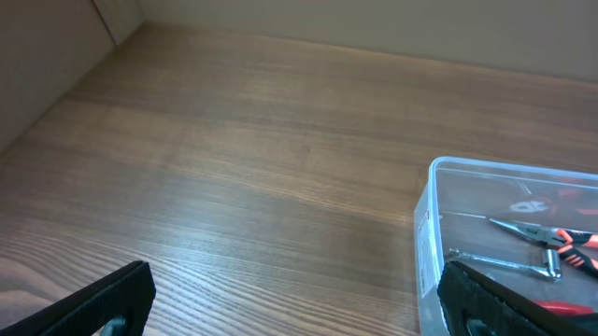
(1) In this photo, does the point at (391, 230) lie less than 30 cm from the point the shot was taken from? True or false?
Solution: False
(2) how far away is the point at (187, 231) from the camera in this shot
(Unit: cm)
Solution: 38.9 cm
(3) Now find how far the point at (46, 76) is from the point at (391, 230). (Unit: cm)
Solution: 62.2 cm
